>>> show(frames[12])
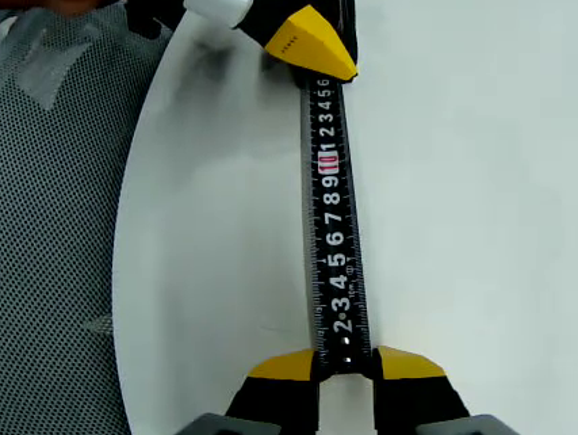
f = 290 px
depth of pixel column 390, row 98 16.3cm.
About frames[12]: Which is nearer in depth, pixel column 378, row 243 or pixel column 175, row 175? Pixel column 378, row 243.
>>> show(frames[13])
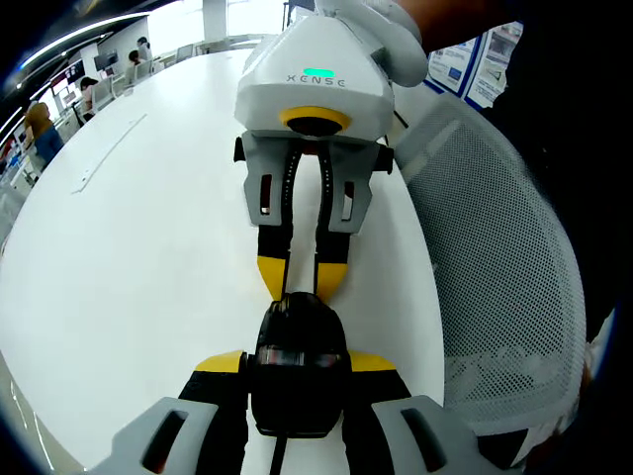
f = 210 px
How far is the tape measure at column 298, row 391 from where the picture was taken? 7.3cm.
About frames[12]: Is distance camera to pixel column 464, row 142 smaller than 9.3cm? No.
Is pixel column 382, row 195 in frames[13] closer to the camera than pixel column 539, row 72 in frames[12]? No.
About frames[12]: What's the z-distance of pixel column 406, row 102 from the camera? 16.0cm.
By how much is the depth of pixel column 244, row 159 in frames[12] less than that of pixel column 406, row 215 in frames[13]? 6.9cm.
